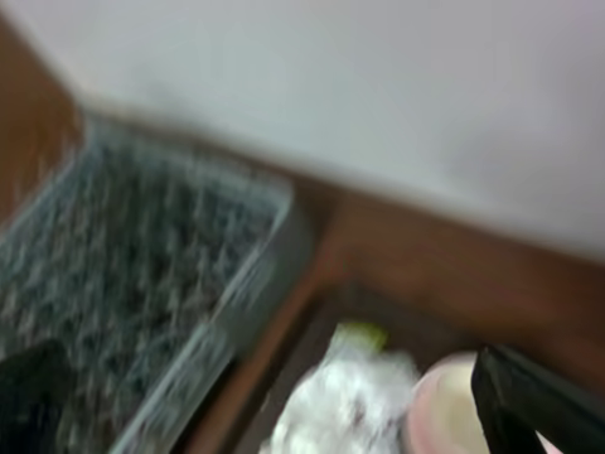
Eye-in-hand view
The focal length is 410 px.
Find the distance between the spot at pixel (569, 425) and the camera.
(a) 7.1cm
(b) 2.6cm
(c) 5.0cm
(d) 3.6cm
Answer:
(a)
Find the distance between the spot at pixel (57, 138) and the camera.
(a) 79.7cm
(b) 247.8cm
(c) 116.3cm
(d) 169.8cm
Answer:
(a)
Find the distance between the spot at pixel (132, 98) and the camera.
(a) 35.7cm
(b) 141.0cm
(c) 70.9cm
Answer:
(c)
